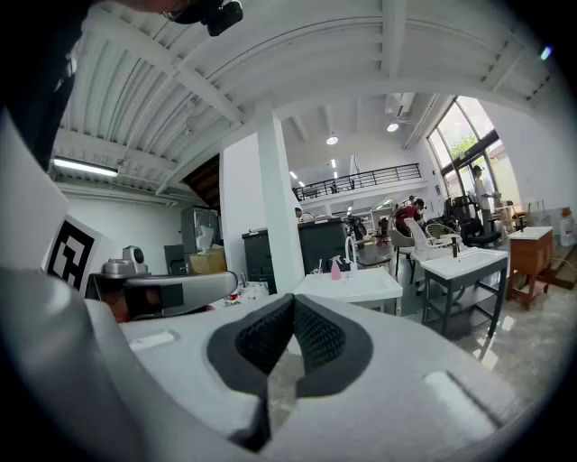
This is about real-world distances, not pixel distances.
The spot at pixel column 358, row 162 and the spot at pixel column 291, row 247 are 680 centimetres apart.
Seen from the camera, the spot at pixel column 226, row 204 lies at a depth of 180 centimetres.
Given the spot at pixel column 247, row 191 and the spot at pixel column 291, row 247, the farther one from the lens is the spot at pixel column 247, row 191.
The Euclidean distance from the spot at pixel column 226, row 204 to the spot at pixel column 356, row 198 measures 574 centimetres.
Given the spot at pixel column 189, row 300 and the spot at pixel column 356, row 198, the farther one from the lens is the spot at pixel column 356, row 198.
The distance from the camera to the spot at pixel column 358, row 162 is 599 centimetres.
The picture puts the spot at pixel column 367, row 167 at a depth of 590 centimetres.
